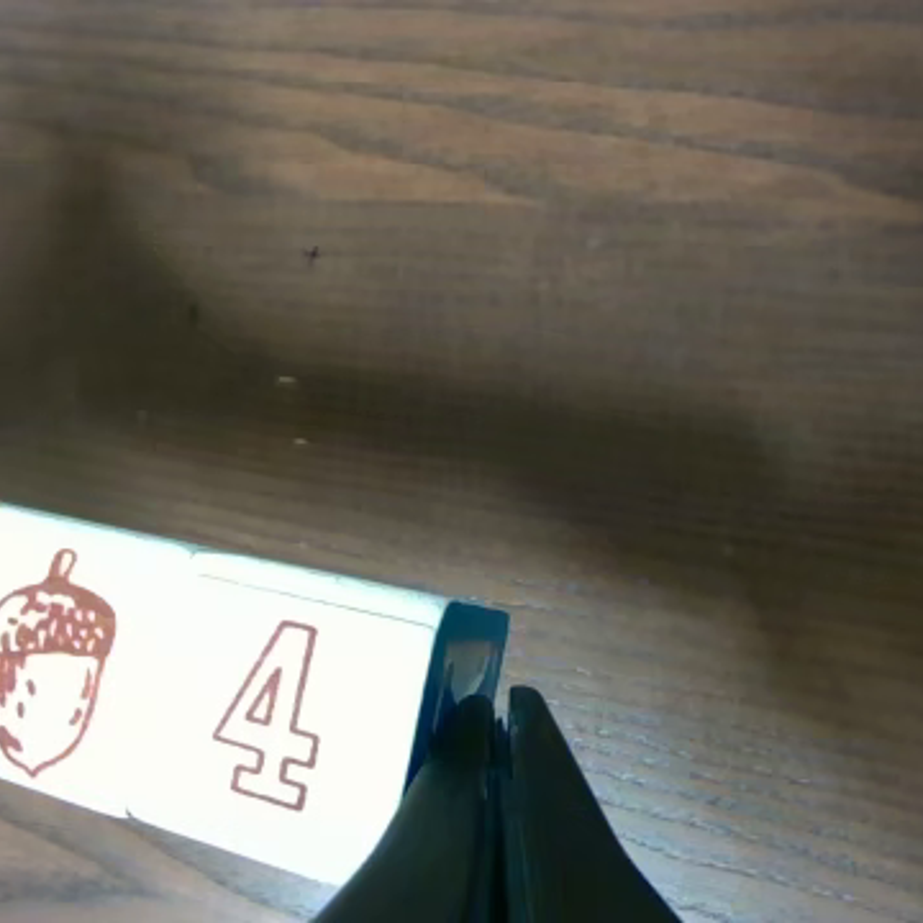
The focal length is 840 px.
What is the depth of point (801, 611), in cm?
17.0
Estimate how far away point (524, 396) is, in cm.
19.8
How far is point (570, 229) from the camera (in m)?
0.204
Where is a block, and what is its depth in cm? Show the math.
Position in the image: (70, 590)
Opposite edges: (22, 783), (103, 529)
Size in the image = √((103 - 22)² + (783 - 529)²) = 267 px
True size ≈ 3.1 cm
Depth = focal length · true size / size in the image = 840 · 3.1 / 267 = 9.8 cm
